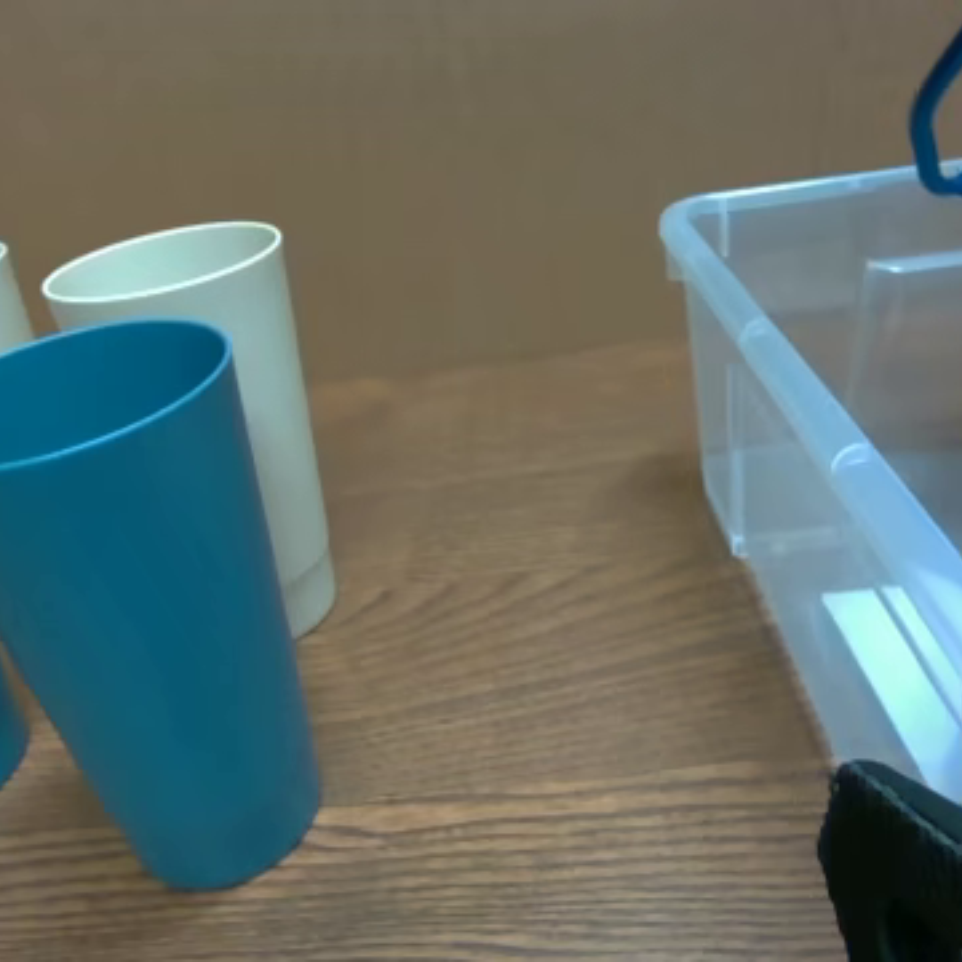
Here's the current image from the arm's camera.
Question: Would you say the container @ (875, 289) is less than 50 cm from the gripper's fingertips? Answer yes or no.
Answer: yes

